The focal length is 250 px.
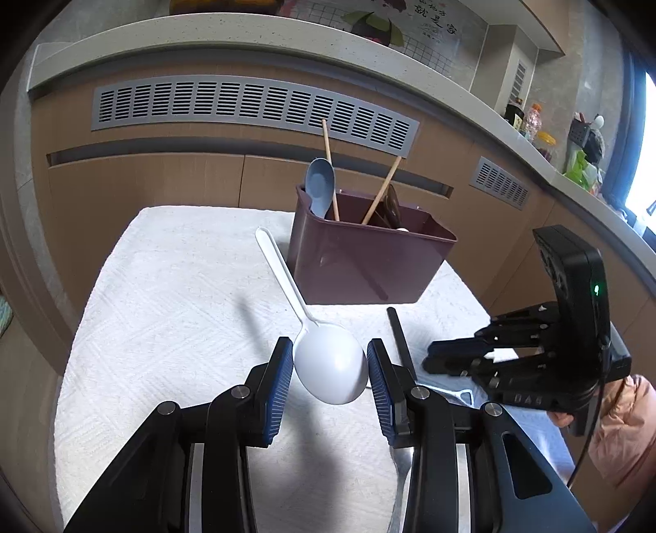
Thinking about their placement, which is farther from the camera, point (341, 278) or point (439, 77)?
point (439, 77)

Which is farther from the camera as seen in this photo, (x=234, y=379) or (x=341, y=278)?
(x=341, y=278)

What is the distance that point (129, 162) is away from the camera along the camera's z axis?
29.4cm

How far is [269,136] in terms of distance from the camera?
13.80 inches

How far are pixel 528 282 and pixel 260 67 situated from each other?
36.23 inches

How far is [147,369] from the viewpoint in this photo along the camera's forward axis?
161mm

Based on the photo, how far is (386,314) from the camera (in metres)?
0.30

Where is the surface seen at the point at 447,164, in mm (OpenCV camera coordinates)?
(252, -239, 455)

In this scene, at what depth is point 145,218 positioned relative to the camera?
308 mm

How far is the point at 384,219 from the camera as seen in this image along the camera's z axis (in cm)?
28.0

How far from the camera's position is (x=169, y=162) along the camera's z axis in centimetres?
32.5

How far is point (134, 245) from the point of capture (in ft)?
0.85

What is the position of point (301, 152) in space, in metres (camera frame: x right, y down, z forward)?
(-0.047, -0.211, 0.389)

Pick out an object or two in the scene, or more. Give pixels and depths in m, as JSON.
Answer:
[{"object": "towel", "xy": [164, 308], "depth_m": 0.213}, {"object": "white spoon", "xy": [330, 371], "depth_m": 0.110}]

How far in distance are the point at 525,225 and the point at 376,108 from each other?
665mm

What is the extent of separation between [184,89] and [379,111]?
323 millimetres

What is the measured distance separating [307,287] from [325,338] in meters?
0.15

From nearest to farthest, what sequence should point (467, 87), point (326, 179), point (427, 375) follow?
point (427, 375), point (326, 179), point (467, 87)
